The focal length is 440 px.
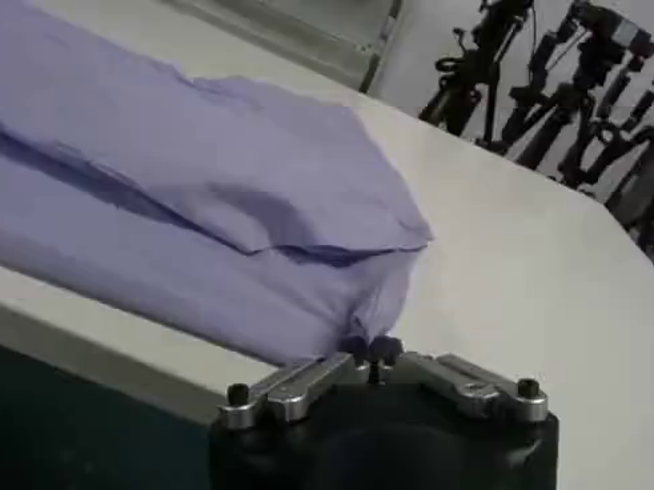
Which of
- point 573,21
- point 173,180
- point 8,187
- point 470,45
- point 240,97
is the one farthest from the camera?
point 470,45

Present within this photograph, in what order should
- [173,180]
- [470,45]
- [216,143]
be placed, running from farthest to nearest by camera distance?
[470,45] → [216,143] → [173,180]

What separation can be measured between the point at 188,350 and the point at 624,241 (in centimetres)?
58.2

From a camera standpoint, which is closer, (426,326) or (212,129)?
(426,326)

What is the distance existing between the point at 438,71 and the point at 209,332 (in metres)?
1.32

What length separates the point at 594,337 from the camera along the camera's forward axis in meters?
0.33

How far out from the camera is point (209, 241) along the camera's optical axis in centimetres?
27.2

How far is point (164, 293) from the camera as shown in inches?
9.02

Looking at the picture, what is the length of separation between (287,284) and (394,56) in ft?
4.08

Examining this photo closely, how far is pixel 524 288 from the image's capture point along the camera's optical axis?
0.35m

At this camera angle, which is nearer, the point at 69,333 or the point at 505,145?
the point at 69,333

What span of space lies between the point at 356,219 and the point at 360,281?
0.06m

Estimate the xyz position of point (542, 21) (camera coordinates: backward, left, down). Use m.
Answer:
(-1.366, -0.690, -0.713)

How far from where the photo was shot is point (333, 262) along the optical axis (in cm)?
29.1

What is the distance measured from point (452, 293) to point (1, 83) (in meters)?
0.35

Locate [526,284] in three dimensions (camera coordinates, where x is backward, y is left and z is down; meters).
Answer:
(-0.364, -0.171, 0.033)

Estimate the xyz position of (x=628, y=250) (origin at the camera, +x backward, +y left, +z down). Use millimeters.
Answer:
(-534, -385, 7)

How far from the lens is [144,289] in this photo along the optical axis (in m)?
0.23

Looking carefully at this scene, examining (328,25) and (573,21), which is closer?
(573,21)

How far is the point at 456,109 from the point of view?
3.409 ft

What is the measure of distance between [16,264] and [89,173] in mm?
83

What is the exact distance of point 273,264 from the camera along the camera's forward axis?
0.896 ft

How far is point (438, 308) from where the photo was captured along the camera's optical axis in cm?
29.1
